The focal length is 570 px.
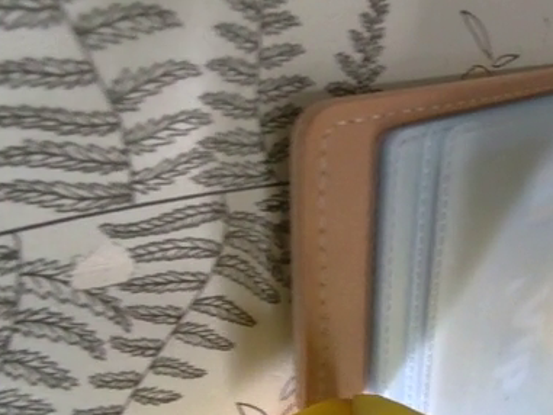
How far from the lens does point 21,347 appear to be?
0.231 feet

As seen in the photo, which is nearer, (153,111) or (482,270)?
(153,111)

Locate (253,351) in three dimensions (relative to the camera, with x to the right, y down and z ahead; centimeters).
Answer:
(-0.3, 2.3, 8.9)

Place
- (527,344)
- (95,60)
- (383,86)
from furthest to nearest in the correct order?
1. (527,344)
2. (383,86)
3. (95,60)

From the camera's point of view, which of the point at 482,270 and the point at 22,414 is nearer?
the point at 22,414

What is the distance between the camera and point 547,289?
113 mm

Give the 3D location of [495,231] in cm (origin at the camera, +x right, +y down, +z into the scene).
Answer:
(3.9, 0.4, 9.8)

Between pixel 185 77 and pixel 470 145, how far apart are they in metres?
0.05

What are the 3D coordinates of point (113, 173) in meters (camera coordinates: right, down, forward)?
(-0.019, -0.004, 0.070)

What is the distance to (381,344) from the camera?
92 mm

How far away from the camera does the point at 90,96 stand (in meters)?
0.07

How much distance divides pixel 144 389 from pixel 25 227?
0.03m

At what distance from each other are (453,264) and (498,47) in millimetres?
40

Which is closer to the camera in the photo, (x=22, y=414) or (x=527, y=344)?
(x=22, y=414)

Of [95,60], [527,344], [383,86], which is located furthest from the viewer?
[527,344]

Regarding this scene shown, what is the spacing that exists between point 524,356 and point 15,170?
103 mm

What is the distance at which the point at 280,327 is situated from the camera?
0.09 meters

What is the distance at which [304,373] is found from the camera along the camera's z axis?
8.8cm

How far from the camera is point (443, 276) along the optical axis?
0.09m

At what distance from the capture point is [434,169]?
0.09 metres

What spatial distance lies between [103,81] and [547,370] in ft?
0.37

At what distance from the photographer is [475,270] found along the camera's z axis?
3.87 inches
